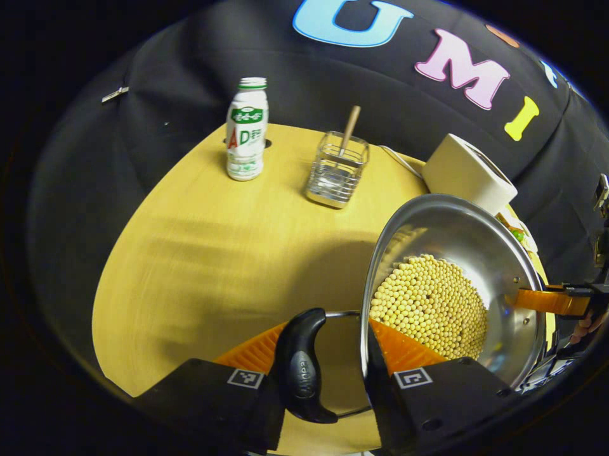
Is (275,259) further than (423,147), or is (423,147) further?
(423,147)

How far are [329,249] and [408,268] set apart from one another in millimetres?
114

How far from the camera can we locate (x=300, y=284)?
0.770 feet

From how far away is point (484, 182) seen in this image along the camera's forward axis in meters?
0.25

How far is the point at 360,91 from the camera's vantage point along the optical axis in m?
0.45

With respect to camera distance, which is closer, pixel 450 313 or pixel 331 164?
pixel 450 313

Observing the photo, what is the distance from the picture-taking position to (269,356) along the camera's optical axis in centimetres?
8.6

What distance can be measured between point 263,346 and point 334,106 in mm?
633

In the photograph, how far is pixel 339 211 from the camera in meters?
0.33

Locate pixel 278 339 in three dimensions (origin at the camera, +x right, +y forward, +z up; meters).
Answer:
(-0.017, 0.100, -0.072)

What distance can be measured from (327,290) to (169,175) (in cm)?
36.5

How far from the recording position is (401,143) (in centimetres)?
55.9

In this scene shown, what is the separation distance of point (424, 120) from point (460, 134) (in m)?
0.17

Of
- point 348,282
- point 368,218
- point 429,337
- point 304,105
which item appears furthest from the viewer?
point 304,105

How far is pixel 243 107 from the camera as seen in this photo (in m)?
0.23

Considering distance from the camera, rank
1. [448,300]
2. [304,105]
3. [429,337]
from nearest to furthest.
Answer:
[429,337] → [448,300] → [304,105]

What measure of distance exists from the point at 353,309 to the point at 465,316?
147 mm

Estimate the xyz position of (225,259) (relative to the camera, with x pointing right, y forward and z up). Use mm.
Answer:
(-99, 237, -44)

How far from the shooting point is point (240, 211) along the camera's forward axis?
29.2cm

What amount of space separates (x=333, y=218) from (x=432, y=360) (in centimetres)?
27.1

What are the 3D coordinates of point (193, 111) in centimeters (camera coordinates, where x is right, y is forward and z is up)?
(-35.4, 45.5, 40.2)

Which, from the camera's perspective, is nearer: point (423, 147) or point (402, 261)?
point (402, 261)

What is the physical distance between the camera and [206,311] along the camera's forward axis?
0.19 m
